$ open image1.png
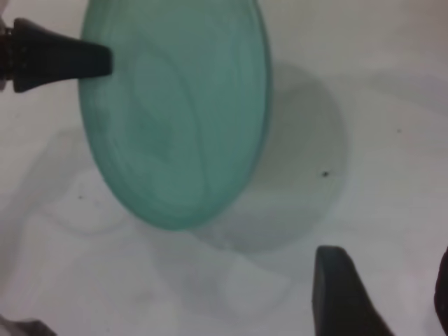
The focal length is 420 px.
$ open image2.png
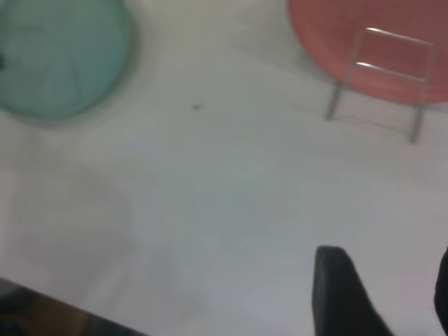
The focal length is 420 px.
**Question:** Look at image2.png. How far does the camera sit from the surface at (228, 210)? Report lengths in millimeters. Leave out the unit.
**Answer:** 430

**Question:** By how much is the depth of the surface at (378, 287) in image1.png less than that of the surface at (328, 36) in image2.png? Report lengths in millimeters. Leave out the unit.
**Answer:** 128

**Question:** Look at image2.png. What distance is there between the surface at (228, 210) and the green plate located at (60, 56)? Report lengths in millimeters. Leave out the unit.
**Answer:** 284

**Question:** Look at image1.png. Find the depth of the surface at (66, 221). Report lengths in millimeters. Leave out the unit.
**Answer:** 475

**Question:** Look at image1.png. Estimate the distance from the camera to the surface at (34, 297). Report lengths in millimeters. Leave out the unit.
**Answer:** 460

